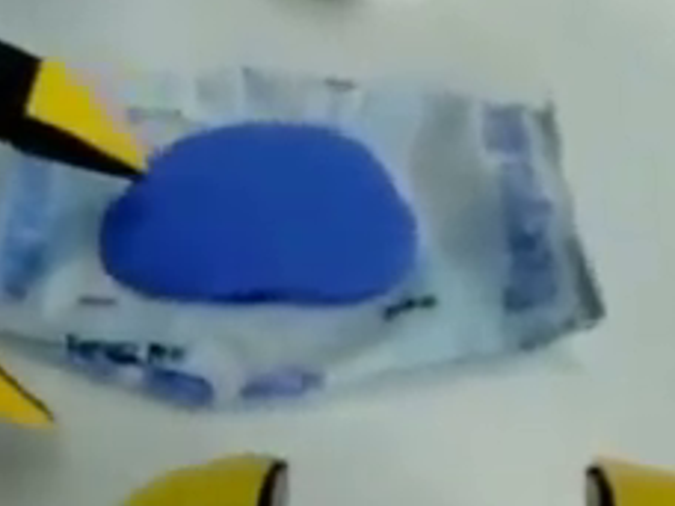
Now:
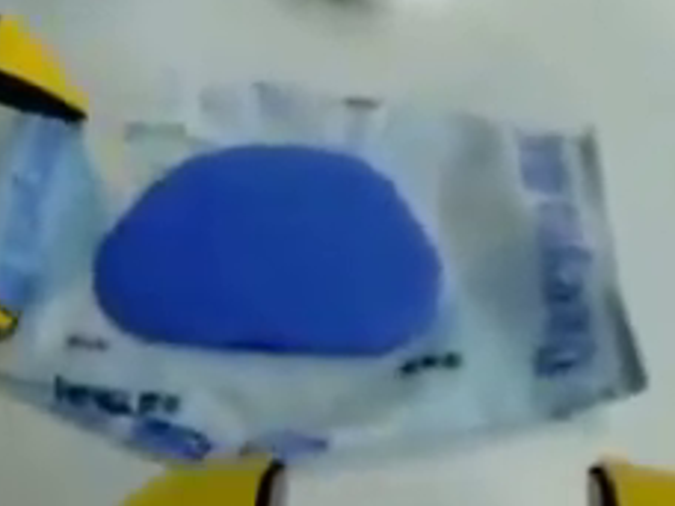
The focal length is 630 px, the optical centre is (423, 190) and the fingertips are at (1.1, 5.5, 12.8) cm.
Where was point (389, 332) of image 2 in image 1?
[371, 281]
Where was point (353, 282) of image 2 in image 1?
[337, 239]
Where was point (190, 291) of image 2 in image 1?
[190, 253]
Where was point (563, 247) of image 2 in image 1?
[525, 201]
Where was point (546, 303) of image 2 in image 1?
[511, 249]
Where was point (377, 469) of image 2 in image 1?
[365, 399]
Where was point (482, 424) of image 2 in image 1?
[458, 355]
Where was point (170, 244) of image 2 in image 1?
[170, 213]
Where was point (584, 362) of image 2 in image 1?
[548, 298]
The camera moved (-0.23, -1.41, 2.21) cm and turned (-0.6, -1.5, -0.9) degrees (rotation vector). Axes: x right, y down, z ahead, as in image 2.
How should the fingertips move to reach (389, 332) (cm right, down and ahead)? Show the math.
Same point in image 1: (371, 281)
Lens distortion: small
With the camera's turn undone = (371, 281) rotated by (0.6, 1.5, 0.9) degrees = (386, 273)
Disparity in y = 273 - 332 = -59 px
Pixels from centre = 273 - 190 = 83 px
Depth = (focal length * move down - pixels from centre * move ahead) / disparity = (630 * (-1.41) - 83 * 2.21) / (-59) = (-888.3 - 183.43) / (-59) = -1071.73 / (-59) = 18.2 cm
Right of the camera = (x - centre x) * depth / focal length = (389 - 423) * 18.2 / 630 = -1.0 cm
Down from the camera = (y - centre y) * depth / focal length = (332 - 190) * 18.2 / 630 = 4.1 cm
Offset = (right, down, depth) - fingertips = (-1.0, 4.1, 18.2) - (1.1, 5.5, 12.8) = (-2.1, -1.4, 5.4) cm
Between the fingers? no
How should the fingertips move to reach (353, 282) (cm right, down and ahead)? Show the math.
Same point in image 1: (337, 239)
Lens distortion: small
With the camera's turn undone = (337, 239) rotated by (0.6, 1.5, 0.9) degrees = (353, 231)
Disparity in y = 231 - 282 = -51 px
Pixels from centre = 231 - 190 = 41 px
Depth = (focal length * move down - pixels from centre * move ahead) / disparity = (630 * (-1.41) - 41 * 2.21) / (-51) = (-888.3 - 90.61) / (-51) = -978.91 / (-51) = 19.2 cm
Right of the camera = (x - centre x) * depth / focal length = (353 - 423) * 19.2 / 630 = -2.1 cm
Down from the camera = (y - centre y) * depth / focal length = (282 - 190) * 19.2 / 630 = 2.8 cm
Offset = (right, down, depth) - fingertips = (-2.1, 2.8, 19.2) - (1.1, 5.5, 12.8) = (-3.2, -2.7, 6.4) cm
Between the fingers? no
